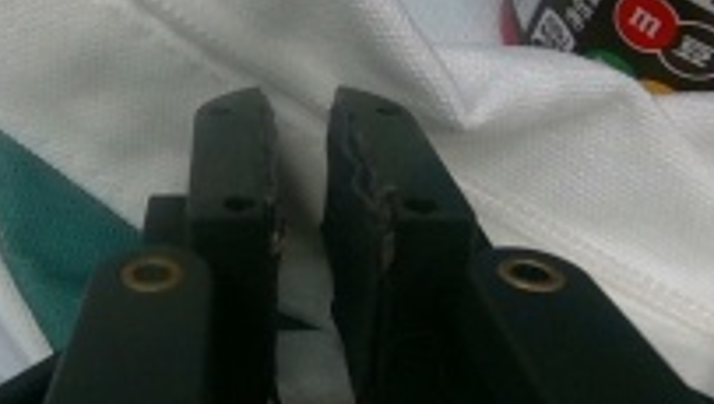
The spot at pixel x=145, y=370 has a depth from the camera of 5 centimeters.
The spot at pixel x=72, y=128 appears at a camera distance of 10 centimeters.
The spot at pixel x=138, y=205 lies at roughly 10 centimeters from the camera.
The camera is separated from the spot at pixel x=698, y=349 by 10 centimeters.
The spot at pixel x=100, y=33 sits 9 centimeters from the camera.
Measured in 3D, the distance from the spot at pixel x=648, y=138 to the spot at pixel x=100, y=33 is 7 centimeters.
